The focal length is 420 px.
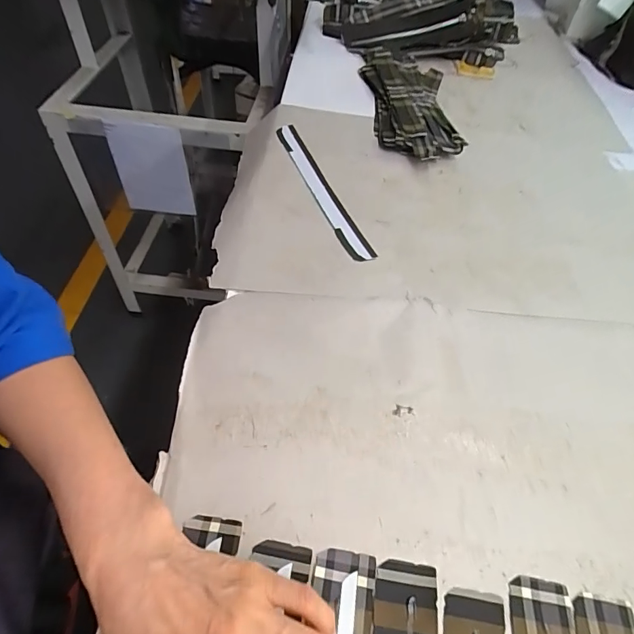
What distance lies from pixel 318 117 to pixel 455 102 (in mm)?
245

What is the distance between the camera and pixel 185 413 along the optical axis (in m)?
0.334

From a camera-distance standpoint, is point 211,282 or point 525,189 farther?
point 525,189

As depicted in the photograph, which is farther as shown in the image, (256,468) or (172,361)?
(172,361)

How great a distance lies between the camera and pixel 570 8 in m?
1.006

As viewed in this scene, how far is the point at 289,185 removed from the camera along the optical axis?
20.77 inches

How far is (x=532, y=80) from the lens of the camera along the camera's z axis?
0.837m

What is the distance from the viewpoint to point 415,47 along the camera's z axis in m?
0.832

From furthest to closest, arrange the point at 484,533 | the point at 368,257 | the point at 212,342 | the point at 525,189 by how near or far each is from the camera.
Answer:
the point at 525,189 > the point at 368,257 > the point at 212,342 > the point at 484,533

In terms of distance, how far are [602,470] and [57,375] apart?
428 millimetres

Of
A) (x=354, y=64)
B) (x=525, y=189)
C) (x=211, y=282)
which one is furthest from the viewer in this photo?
(x=354, y=64)

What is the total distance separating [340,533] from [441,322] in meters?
0.219

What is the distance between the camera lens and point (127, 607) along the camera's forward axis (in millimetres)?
219

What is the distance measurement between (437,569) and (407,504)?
45 mm

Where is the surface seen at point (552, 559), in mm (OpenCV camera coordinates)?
(167, 173, 299)

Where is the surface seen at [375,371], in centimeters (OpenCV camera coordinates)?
(5.2, 4.8, 37.2)

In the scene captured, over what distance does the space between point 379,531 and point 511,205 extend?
45.9 centimetres

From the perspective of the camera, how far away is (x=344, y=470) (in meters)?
0.320

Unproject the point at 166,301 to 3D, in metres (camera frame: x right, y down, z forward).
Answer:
(-0.460, -0.047, 1.287)

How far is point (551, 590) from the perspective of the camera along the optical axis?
0.288 m

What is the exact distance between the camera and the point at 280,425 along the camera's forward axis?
33.3cm

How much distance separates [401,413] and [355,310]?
109 mm

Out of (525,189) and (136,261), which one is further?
(136,261)
